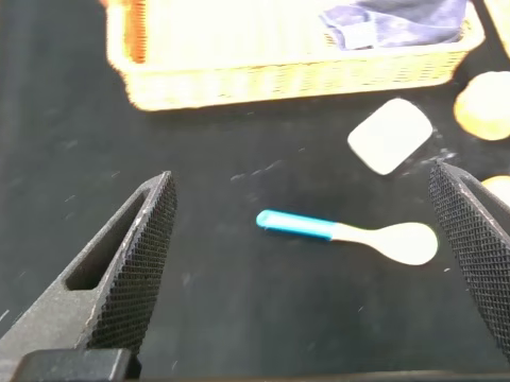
**Would you mind estimating how wide the white soap bar at pixel (386, 138) is? Reply in plain English.**
A gripper closing on the white soap bar at pixel (386, 138) needs an opening of about 62 mm.

**How long would the white soap bar at pixel (386, 138) be if I held it up to a ruler? Reply in plain English.**
The overall length of the white soap bar at pixel (386, 138) works out to 90 mm.

